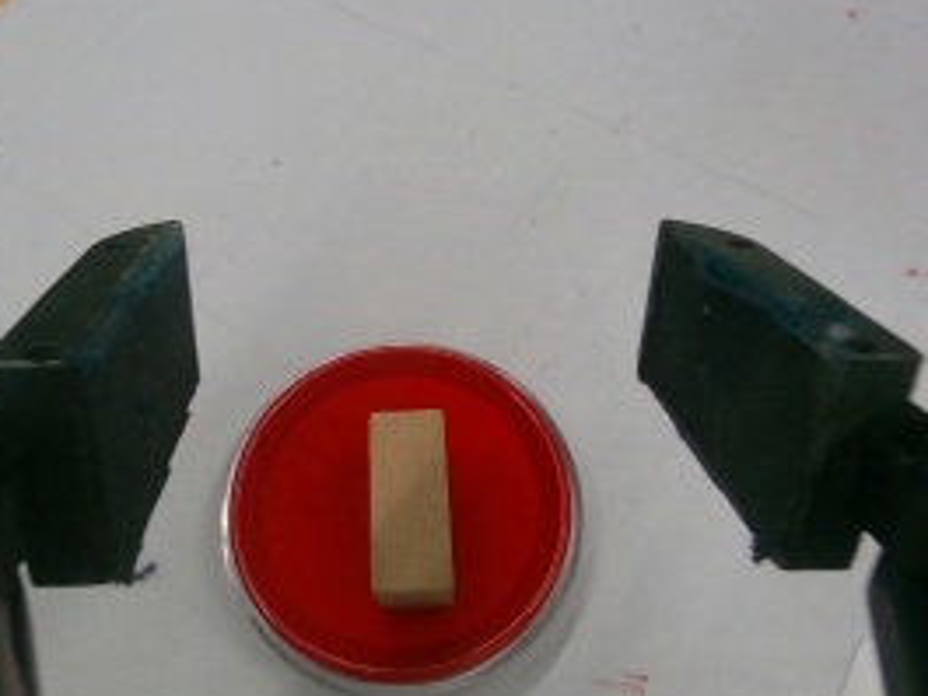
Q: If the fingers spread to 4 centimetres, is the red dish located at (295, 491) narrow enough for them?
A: nope
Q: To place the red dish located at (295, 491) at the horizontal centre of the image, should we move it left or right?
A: right
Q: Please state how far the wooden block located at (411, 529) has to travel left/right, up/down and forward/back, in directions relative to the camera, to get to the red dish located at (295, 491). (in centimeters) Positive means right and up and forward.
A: (-2.5, +0.1, +3.0)
